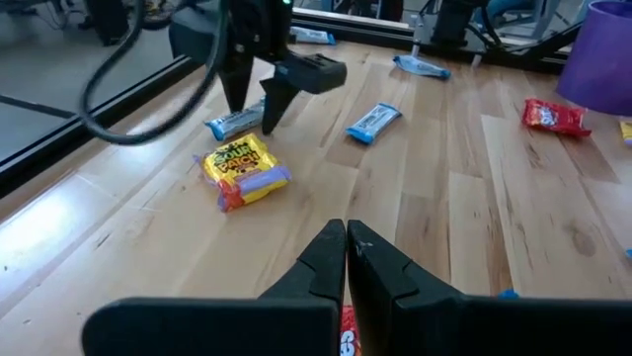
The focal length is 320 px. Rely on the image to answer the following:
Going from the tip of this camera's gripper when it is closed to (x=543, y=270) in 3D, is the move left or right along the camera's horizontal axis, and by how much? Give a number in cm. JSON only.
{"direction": "right", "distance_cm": 16.2}

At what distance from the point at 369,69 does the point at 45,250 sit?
0.461 m

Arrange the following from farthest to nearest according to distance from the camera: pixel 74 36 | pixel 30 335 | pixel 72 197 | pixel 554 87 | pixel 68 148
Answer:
pixel 74 36, pixel 554 87, pixel 68 148, pixel 72 197, pixel 30 335

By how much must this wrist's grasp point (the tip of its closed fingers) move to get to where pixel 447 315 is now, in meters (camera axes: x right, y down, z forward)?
(0.007, -0.002, -0.068)

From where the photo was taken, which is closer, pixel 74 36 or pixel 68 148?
pixel 68 148

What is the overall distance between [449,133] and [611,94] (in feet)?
0.843

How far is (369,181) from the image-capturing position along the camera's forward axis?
308 mm

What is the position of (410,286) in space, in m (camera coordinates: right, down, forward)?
(0.018, 0.020, 0.062)

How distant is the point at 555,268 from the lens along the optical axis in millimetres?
244

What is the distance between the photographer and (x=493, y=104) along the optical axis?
0.449 metres

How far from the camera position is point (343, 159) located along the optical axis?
33.2 centimetres

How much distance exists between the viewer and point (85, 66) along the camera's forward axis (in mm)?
2471

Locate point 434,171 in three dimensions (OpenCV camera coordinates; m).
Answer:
(0.119, -0.009, 0.325)

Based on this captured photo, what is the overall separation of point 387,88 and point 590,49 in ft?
0.907

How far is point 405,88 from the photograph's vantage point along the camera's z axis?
18.54 inches

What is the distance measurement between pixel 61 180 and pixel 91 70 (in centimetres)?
274.1

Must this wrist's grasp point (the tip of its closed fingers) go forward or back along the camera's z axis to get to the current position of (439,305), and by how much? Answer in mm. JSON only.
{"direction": "back", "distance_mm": 65}

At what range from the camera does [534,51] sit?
0.543m

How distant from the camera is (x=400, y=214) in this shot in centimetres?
27.7

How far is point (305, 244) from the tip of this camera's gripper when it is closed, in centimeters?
14.2

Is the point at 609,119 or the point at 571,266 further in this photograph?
the point at 609,119

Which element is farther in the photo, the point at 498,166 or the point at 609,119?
the point at 609,119

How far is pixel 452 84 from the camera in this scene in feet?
1.608

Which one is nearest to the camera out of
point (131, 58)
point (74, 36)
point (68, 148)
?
point (68, 148)

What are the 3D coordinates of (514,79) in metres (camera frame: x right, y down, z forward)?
(0.325, -0.166, 0.522)

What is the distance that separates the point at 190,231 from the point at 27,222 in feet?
0.413

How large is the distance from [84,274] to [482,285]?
278 mm
